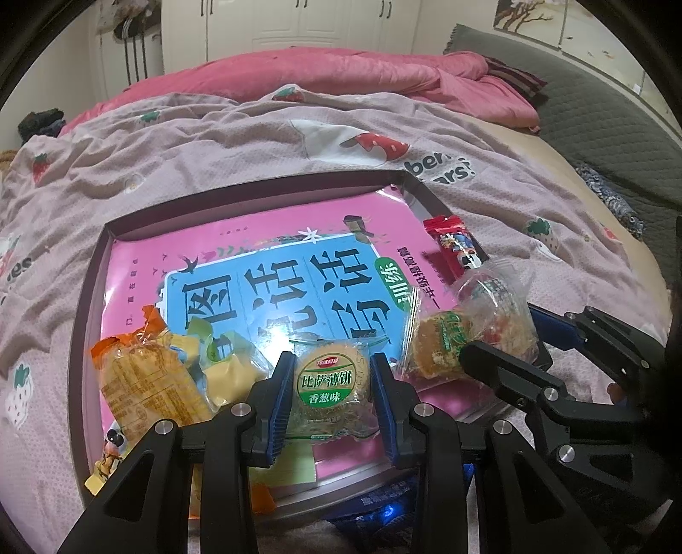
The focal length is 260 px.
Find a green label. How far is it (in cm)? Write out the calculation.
Pixel: (325, 382)
Endpoints: (298, 394), (355, 366)
Size in pixels = sqrt((355 - 298)^2 + (394 - 366)^2) = 64 px
Real size: about 2.6 cm
Depth = focal length * real size / size in pixels = 260 * 2.6 / 64 = 10.6 cm
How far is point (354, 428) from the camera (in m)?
0.110
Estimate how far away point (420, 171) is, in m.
0.291
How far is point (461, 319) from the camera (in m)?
0.136
